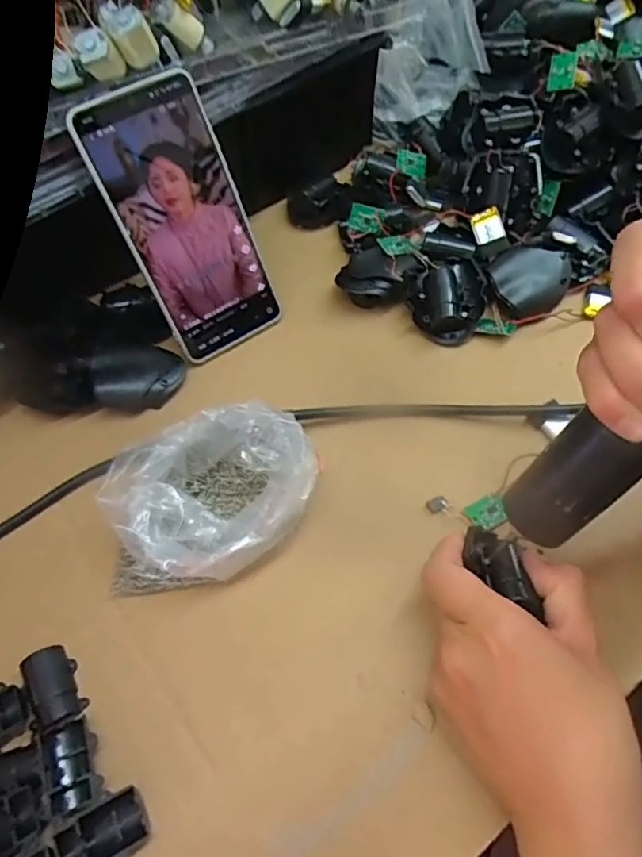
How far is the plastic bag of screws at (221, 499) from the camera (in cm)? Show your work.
Opposite edges: (100, 507), (319, 468)
True size parallel to the image plane ≈ 12.4 cm
Size in the image = √((319 - 100)² + (507 - 468)²) = 222 px
Focal length ≈ 580 px
Distance from the camera = focal length · true size / size in the image = 580 · 12.4 / 222 = 32.4 cm
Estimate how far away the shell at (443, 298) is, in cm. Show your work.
Opposite edges: (450, 262), (450, 347)
True size parallel to the image plane ≈ 5.9 cm
Size in the image = 347 - 262 = 85 px
Distance from the camera = focal length · true size / size in the image = 580 · 5.9 / 85 = 40.3 cm
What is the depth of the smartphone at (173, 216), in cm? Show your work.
Opposite edges: (123, 86), (249, 338)
True size parallel to the image plane ≈ 18.1 cm
Size in the image = √((249 - 123)² + (338 - 86)²) = 282 px
Distance from the camera = focal length · true size / size in the image = 580 · 18.1 / 282 = 37.2 cm
